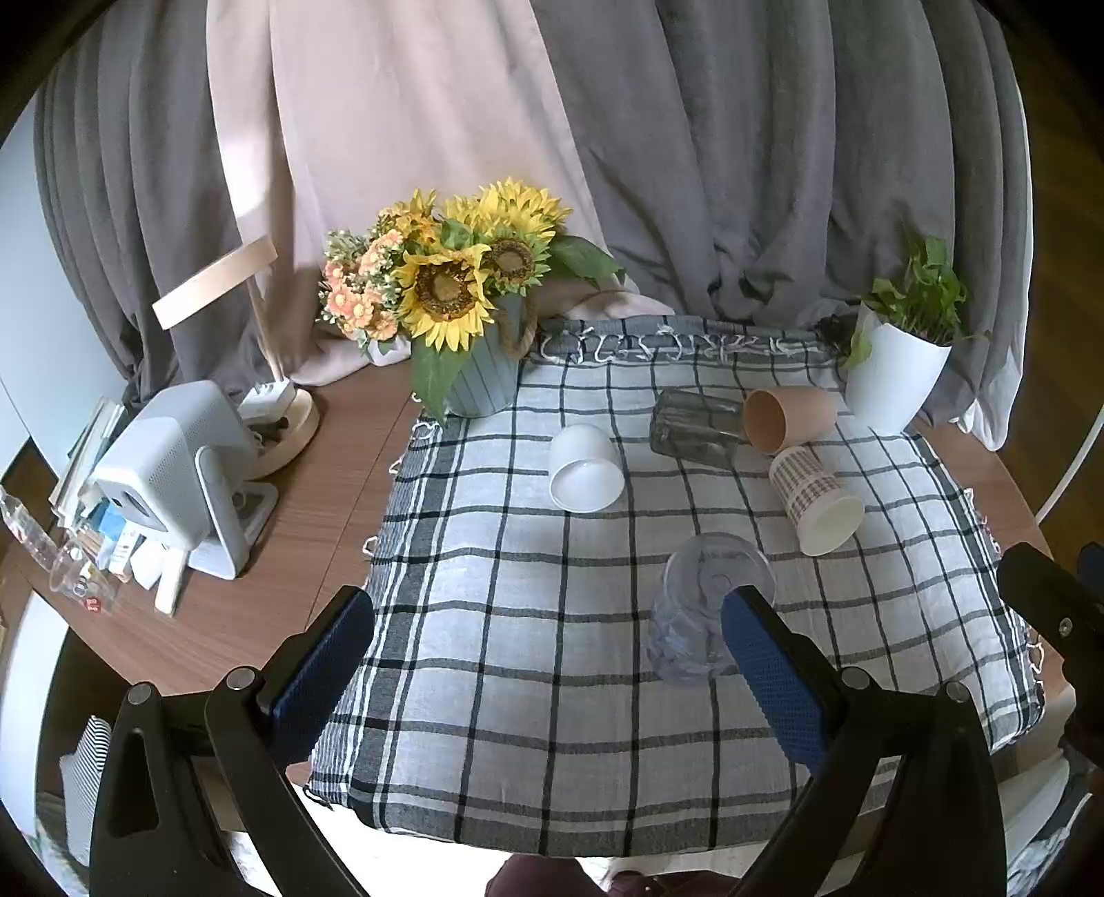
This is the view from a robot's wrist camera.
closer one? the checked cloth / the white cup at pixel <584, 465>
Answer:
The checked cloth is in front.
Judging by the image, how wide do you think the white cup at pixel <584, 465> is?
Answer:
63 mm or so.
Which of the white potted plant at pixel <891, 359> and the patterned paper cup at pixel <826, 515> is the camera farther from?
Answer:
Probably the white potted plant.
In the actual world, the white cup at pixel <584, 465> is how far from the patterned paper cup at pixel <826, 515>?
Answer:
approx 220 mm
